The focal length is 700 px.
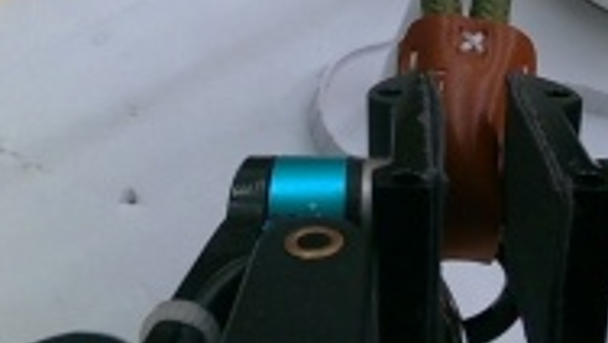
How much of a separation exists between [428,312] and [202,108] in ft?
0.628

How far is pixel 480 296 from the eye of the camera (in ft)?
0.802

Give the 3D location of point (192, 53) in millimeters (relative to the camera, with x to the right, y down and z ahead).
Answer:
(-41, -45, 271)

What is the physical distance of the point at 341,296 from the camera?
0.064m

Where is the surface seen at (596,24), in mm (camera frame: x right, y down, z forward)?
(128, -64, 290)

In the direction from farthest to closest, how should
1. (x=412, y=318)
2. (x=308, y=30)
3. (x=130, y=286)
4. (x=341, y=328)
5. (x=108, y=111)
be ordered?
(x=308, y=30) → (x=108, y=111) → (x=130, y=286) → (x=412, y=318) → (x=341, y=328)

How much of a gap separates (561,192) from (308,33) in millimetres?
219

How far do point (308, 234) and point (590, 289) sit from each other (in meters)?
0.031

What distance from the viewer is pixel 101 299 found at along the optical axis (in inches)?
8.96

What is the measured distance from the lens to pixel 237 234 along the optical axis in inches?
3.29

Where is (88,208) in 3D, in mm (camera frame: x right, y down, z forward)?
(-68, 11, 239)

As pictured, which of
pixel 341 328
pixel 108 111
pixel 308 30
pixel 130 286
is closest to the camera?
pixel 341 328

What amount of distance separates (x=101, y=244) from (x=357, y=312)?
0.186 meters

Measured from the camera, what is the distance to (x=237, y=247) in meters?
0.082

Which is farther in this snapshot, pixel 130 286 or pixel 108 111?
pixel 108 111

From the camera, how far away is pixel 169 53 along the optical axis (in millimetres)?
269

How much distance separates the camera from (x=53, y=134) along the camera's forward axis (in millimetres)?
249

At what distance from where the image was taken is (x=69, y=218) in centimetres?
23.7

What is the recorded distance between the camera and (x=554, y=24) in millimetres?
286

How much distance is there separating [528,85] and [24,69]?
0.210 m

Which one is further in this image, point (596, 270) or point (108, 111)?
point (108, 111)

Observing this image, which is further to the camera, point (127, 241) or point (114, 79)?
point (114, 79)

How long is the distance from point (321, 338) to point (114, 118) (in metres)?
0.209
